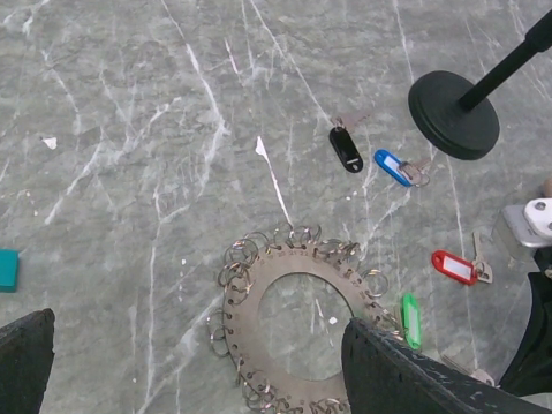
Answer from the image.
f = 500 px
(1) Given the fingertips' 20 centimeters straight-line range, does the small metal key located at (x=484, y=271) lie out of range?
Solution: yep
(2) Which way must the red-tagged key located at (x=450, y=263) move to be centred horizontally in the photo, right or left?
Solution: left
